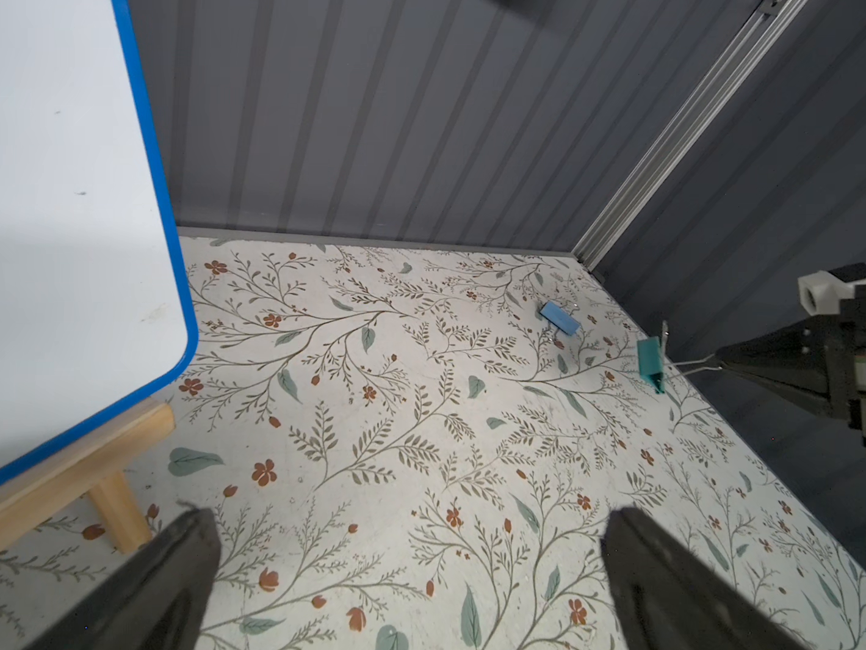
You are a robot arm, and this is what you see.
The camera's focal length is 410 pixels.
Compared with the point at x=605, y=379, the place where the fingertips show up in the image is lower.
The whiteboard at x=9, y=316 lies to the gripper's left.
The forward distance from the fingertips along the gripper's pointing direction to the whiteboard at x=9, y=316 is 6.5 cm.
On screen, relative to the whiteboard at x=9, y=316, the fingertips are lower.
